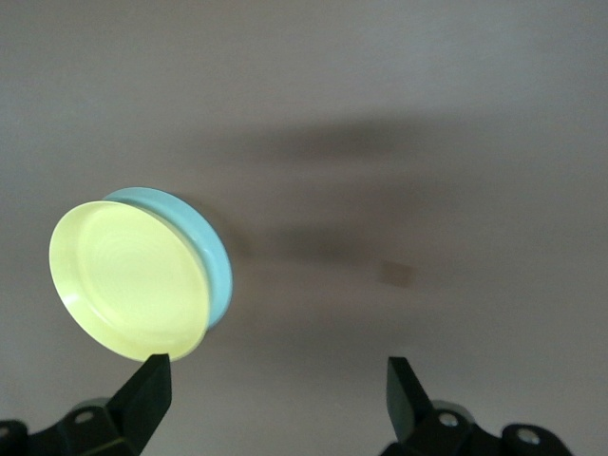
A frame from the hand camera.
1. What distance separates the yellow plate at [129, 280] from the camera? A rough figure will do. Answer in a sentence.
The z-distance from the camera to the yellow plate at [129, 280] is 15 inches.
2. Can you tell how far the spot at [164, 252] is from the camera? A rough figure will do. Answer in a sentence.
From where the picture was taken, the spot at [164, 252] is about 14 inches away.
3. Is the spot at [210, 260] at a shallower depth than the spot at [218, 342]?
Yes
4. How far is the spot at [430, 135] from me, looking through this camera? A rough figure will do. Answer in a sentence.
The spot at [430, 135] has a depth from the camera of 12 inches.
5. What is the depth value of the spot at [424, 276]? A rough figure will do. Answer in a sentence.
The camera is separated from the spot at [424, 276] by 13 inches.
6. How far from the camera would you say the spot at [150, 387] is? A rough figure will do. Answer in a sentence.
The camera sees the spot at [150, 387] at a depth of 5 inches.
